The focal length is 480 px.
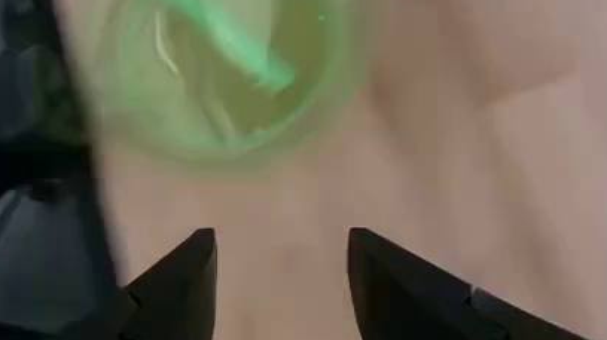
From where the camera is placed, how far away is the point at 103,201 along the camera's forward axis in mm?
250

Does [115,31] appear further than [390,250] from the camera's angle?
Yes

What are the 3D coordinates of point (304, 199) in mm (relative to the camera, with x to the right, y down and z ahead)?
(0, 15, 244)

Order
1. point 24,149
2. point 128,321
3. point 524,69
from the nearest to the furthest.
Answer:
point 128,321
point 24,149
point 524,69

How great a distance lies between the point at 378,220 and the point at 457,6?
119mm

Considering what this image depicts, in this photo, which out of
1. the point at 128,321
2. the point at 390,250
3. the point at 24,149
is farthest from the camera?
the point at 24,149

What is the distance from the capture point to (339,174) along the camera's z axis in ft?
0.806

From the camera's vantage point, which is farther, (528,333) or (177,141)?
(177,141)

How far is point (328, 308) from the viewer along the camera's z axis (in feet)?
0.767

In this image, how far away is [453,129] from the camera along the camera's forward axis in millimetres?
246

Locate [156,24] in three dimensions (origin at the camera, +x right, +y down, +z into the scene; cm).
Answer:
(-8.5, -8.4, 26.7)

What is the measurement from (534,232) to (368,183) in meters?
0.078

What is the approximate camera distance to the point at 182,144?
253mm

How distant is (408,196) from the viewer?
24.2 centimetres

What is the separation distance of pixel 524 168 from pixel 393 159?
2.37 inches

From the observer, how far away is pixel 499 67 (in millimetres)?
251

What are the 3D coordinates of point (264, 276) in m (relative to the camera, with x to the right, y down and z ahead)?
(-0.020, 0.053, 0.238)

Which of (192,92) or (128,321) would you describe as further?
(192,92)

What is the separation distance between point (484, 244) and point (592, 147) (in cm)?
6.8

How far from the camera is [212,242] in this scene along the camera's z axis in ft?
0.317

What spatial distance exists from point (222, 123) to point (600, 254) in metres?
0.188

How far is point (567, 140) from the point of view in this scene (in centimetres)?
24.3

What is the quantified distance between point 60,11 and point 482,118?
0.246 meters
